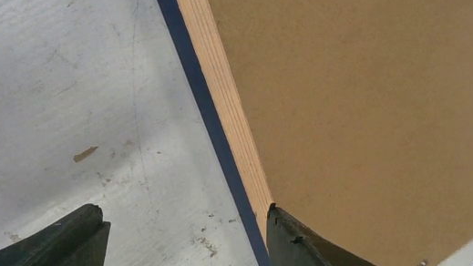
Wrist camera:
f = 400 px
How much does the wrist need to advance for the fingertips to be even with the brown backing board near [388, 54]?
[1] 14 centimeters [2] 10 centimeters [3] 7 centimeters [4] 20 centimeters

1

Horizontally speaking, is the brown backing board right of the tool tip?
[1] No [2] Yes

2

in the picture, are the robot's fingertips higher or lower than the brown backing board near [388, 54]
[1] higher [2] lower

2

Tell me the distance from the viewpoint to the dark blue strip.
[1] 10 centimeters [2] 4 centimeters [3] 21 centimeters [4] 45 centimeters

3

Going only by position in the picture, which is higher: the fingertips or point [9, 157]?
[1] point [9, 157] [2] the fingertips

1

